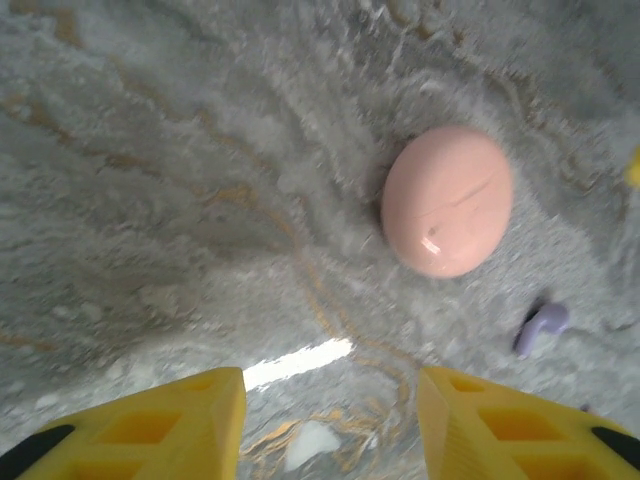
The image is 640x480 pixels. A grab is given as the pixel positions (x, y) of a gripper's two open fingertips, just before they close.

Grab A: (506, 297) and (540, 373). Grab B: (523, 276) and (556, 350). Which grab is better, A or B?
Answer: B

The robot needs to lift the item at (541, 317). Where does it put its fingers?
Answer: [[523, 302], [546, 344]]

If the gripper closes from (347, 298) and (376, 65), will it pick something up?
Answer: No

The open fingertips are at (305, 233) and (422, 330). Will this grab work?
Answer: No

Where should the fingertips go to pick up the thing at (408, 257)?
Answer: [[412, 298], [452, 93]]

